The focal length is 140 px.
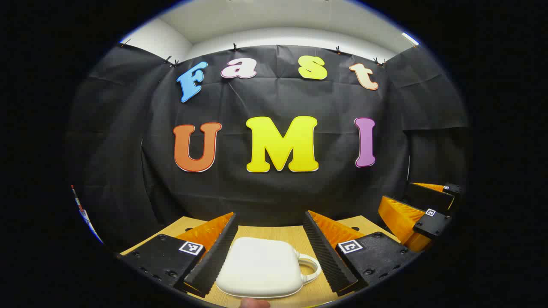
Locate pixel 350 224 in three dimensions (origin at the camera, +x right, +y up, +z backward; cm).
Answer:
(45.0, -44.9, -61.3)

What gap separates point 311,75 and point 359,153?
0.605 m

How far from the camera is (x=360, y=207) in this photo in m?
0.690

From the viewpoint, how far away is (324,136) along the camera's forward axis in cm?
68.4

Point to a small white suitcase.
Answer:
(261, 267)

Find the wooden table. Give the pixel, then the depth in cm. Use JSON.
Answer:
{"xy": [274, 233], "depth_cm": 60.8}

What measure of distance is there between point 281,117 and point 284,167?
288 mm

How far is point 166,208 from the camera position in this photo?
0.637m

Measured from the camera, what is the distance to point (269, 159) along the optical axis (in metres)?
0.674

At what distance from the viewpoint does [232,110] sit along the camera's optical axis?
67.6 cm

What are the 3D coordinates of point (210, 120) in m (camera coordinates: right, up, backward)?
(-0.343, 0.224, -0.672)

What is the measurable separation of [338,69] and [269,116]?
2.164ft

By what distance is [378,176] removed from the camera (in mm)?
693

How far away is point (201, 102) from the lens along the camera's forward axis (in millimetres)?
670

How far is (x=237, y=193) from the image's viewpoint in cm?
66.5

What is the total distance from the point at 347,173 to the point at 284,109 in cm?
53.1
